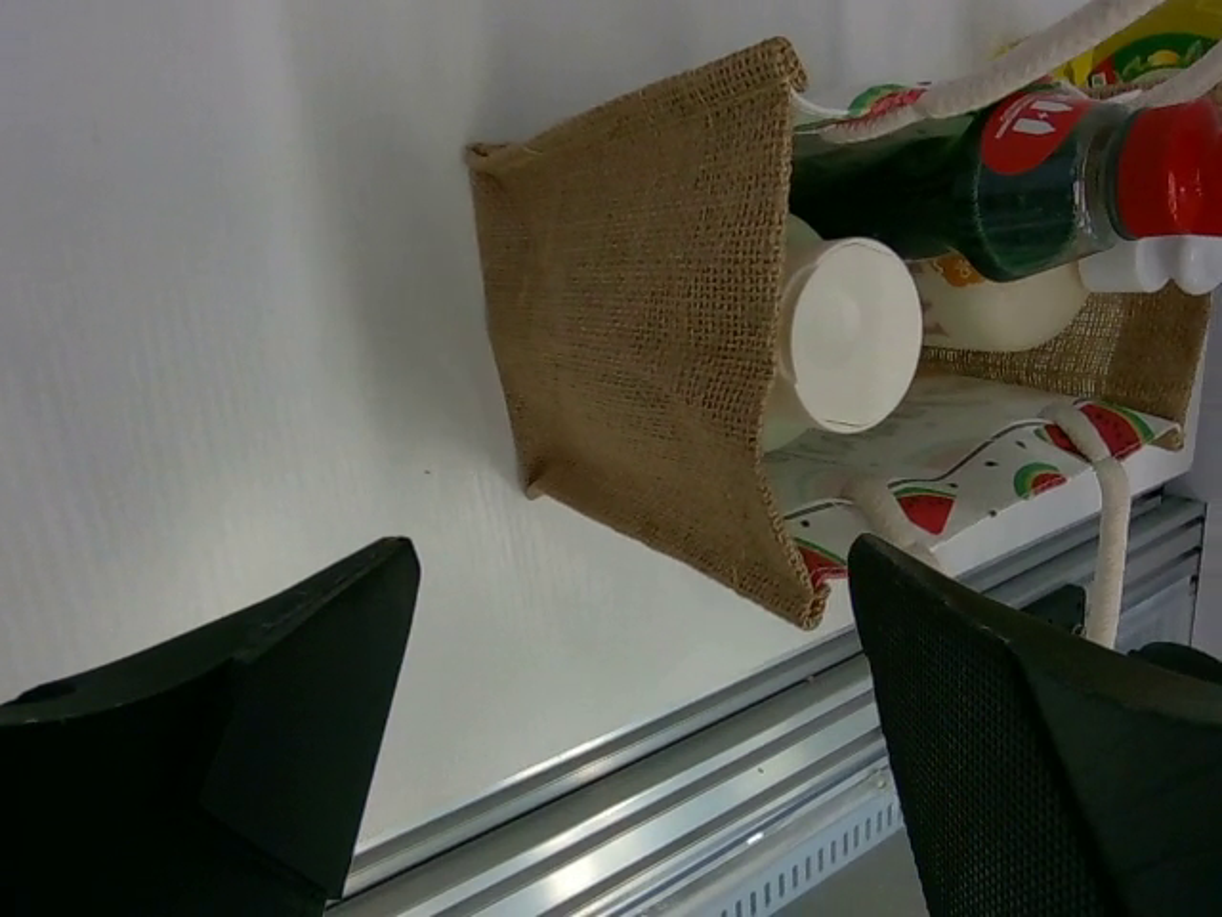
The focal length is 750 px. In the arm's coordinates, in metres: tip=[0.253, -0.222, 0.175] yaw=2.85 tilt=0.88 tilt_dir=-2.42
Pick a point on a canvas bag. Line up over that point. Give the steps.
Canvas bag: pixel (631, 224)
Spot straight below the gripper: (402, 453)
Error right in the image ≈ 0.037 m
Error up in the image ≈ 0.073 m
Image right, in the arm's axes = (cos(yaw), sin(yaw)) = (cos(2.85), sin(2.85)) = (-0.958, 0.287)
Image up, in the arm's axes = (-sin(yaw), cos(yaw)) = (-0.287, -0.958)
Move = error right × image right + error up × image up = 0.037 × (-0.958, 0.287) + 0.073 × (-0.287, -0.958) = (-0.056, -0.059) m
Goal = tip + move = (0.253, -0.222) + (-0.056, -0.059) = (0.197, -0.281) m
Length of the move = √((-0.056)² + (-0.059)²) = 0.081 m
Already lined up (within 0.02 m)? 0.081 ≥ 0.02, so no
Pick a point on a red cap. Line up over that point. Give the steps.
Red cap: pixel (1169, 182)
Spot straight below the gripper: (402, 453)
Error right in the image ≈ 0.124 m
Error up in the image ≈ 0.078 m
Image right, in the arm's axes = (cos(yaw), sin(yaw)) = (cos(2.85), sin(2.85)) = (-0.958, 0.287)
Image up, in the arm's axes = (-sin(yaw), cos(yaw)) = (-0.287, -0.958)
Move = error right × image right + error up × image up = 0.124 × (-0.958, 0.287) + 0.078 × (-0.287, -0.958) = (-0.141, -0.039) m
Goal = tip + move = (0.253, -0.222) + (-0.141, -0.039) = (0.112, -0.261) m
Length of the move = √((-0.141)² + (-0.039)²) = 0.146 m
Already lined up (within 0.02 m)? 0.146 ≥ 0.02, so no
